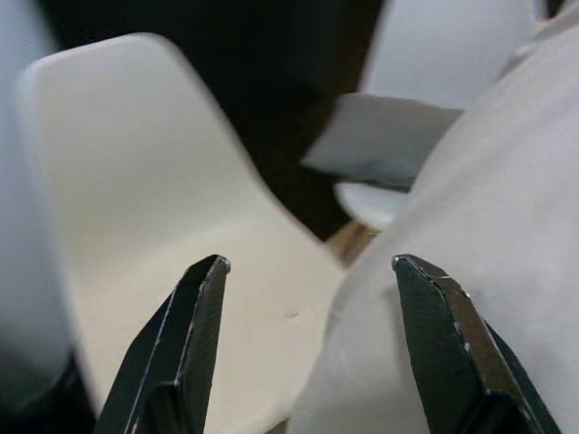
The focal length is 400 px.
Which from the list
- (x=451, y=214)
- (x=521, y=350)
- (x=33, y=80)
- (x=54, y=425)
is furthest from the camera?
(x=54, y=425)

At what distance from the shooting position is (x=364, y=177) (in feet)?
2.644

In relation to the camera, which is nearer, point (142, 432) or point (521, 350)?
point (142, 432)

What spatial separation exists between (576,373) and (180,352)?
3.26 inches

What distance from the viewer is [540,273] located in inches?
3.96

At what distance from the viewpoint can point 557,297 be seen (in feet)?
0.313

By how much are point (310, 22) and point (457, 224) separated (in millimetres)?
790

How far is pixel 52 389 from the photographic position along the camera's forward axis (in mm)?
878

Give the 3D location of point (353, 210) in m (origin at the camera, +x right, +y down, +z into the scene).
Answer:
(0.124, -0.013, 0.784)

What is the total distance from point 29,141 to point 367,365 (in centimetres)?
57.8

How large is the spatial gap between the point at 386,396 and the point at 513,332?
1.41 inches

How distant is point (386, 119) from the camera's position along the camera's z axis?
0.861 m

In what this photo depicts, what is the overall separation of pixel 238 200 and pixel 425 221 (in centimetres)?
64.3

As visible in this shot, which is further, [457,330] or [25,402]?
[25,402]

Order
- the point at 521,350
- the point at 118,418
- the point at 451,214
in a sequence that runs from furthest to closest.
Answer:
1. the point at 451,214
2. the point at 521,350
3. the point at 118,418

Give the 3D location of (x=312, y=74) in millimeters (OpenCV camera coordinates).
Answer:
(50, -313, 880)

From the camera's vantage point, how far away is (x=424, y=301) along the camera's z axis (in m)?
0.093

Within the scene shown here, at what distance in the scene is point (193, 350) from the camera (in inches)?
3.04

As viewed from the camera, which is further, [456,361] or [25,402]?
[25,402]

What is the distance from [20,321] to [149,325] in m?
0.879

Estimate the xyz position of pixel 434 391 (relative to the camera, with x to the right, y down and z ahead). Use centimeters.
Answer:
(3.0, 3.7, 8.4)

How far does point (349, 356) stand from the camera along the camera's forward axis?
12.2 cm

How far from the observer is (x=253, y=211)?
2.494 feet
